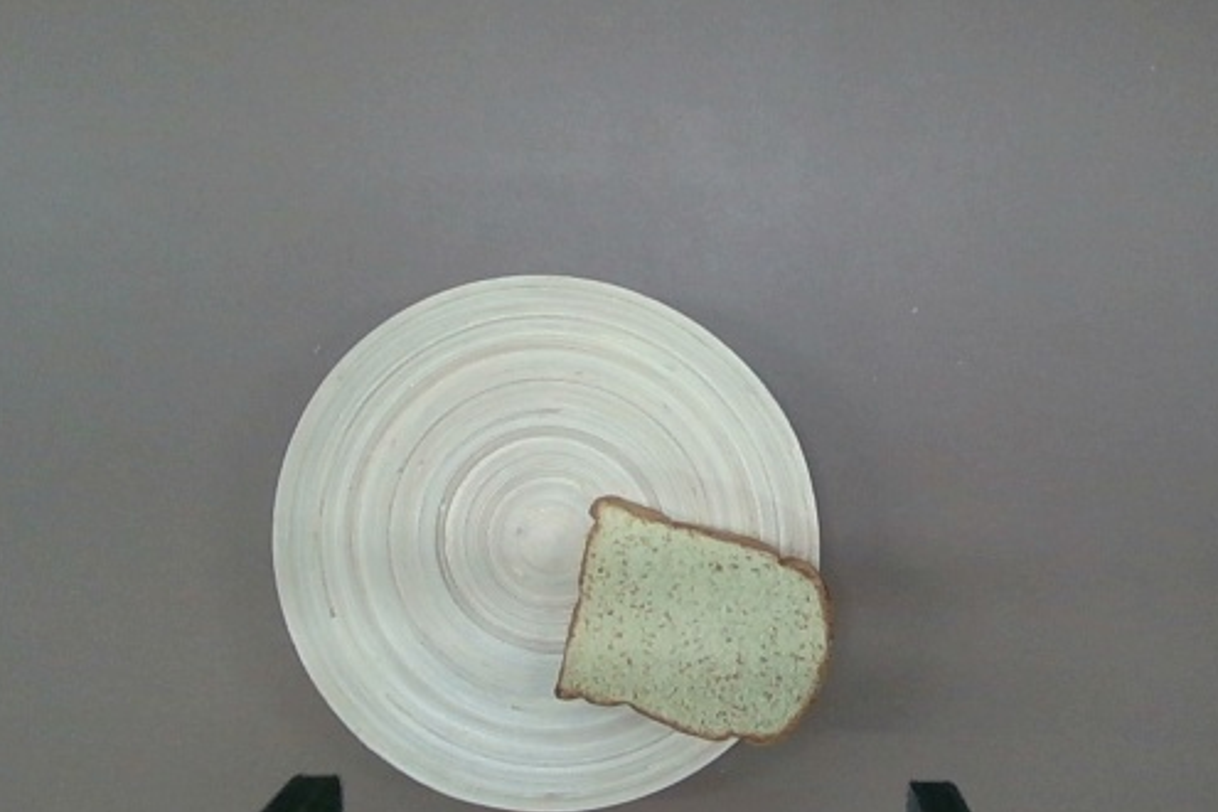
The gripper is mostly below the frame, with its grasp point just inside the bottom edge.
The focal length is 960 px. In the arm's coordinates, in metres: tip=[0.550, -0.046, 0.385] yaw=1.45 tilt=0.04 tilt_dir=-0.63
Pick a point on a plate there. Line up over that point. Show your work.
Plate there: pixel (461, 552)
Spot straight below the gripper: (684, 468)
Gap right in the image ≈ -0.129 m
Gap up in the image ≈ -0.048 m
Image right, in the arm's axes = (cos(yaw), sin(yaw)) = (cos(1.45), sin(1.45)) = (0.121, 0.993)
Image up, in the arm's axes = (-sin(yaw), cos(yaw)) = (-0.993, 0.121)
Move = gap right · image right + gap up · image up = -0.129 · (0.121, 0.993) + (-0.048) · (-0.993, 0.121) = (0.032, -0.134) m
New position = tip + move = (0.550, -0.046) + (0.032, -0.134) = (0.582, -0.180) m
Distance to move = √(0.032² + (-0.134)²) = 0.138 m
Lined up already (within 0.02 m)? 0.138 ≥ 0.02, so no
